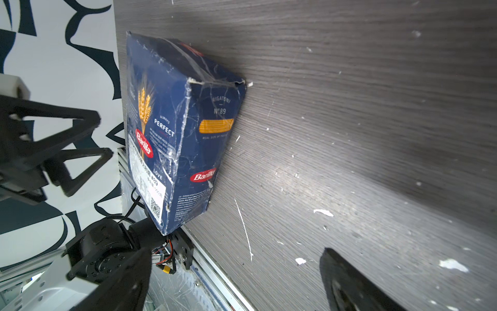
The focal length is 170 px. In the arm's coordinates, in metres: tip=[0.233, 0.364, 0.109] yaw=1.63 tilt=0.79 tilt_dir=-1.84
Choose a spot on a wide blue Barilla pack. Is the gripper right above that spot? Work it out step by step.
Wide blue Barilla pack: at (172, 135)
Where the gripper would land: (309, 199)
Error right in the image ≈ -0.107 m
Error up in the image ≈ 0.050 m
Image right, in the arm's axes = (cos(yaw), sin(yaw)) = (cos(1.63), sin(1.63)) = (-0.059, 0.998)
Image up, in the arm's axes = (-sin(yaw), cos(yaw)) = (-0.998, -0.059)
Move = error right * image right + error up * image up = -0.107 * (-0.059, 0.998) + 0.050 * (-0.998, -0.059) = (-0.044, -0.110) m
New position = tip + move = (0.233, 0.364) + (-0.044, -0.110) = (0.189, 0.254) m
Length of the move = sqrt((-0.044)^2 + (-0.110)^2) = 0.118 m
Lined up (within 0.02 m)? 0.118 >= 0.02, so no
